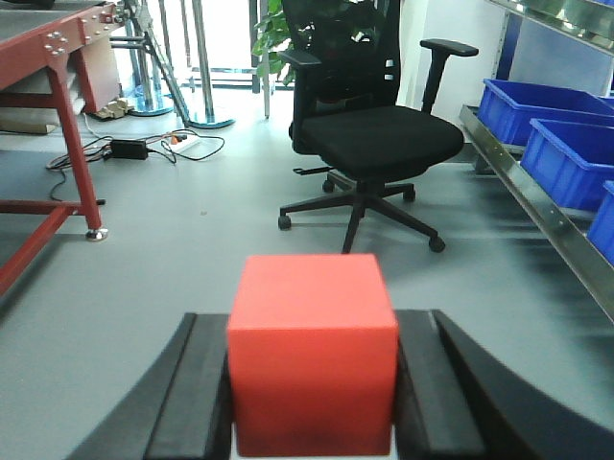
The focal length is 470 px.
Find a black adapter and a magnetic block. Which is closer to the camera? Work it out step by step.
Black adapter: at (122, 149), depth ≈ 244.3 cm
Magnetic block: at (314, 330), depth ≈ 9.3 cm
Comparison: 9.3 < 244.3
Answer: magnetic block
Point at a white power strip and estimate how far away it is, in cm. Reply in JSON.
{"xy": [193, 141], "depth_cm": 263.1}
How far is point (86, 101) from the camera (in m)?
1.747
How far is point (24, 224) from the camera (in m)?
1.897
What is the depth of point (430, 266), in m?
1.707
